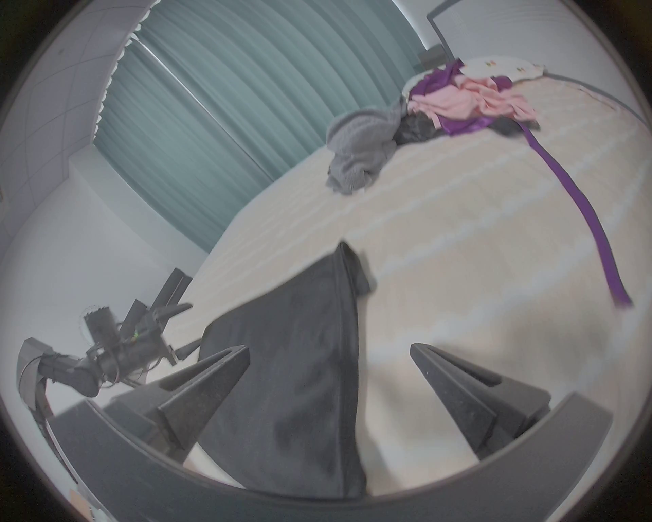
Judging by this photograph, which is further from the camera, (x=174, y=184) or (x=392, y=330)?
(x=174, y=184)

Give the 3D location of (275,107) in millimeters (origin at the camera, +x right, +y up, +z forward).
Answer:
(-395, 1210, 1082)

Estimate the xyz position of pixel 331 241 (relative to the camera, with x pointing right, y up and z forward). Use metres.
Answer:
(0.008, 0.029, 0.256)

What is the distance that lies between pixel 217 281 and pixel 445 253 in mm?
593

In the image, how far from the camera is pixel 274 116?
1141 mm

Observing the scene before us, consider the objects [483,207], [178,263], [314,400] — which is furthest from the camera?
[178,263]

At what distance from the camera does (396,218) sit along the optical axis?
20.3cm

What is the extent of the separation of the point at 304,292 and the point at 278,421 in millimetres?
127

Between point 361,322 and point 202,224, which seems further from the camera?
point 202,224

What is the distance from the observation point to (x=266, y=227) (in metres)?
0.519

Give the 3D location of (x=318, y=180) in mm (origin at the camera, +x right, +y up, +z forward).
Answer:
(-21, 240, 499)

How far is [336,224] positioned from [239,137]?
5.272ft

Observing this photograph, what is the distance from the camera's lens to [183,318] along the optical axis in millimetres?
538

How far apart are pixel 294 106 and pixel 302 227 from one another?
136.5cm

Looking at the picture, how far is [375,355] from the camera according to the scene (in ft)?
0.406

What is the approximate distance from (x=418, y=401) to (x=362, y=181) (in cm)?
30.2

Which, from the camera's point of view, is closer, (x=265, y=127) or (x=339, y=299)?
(x=339, y=299)

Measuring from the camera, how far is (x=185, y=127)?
1.117 meters

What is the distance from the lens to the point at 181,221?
6.378ft

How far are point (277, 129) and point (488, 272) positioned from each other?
1.646 m

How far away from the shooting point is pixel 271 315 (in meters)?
0.203

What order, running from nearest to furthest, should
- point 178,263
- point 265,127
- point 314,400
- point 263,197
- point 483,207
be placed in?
1. point 314,400
2. point 483,207
3. point 263,197
4. point 265,127
5. point 178,263

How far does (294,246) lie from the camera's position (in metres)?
0.318
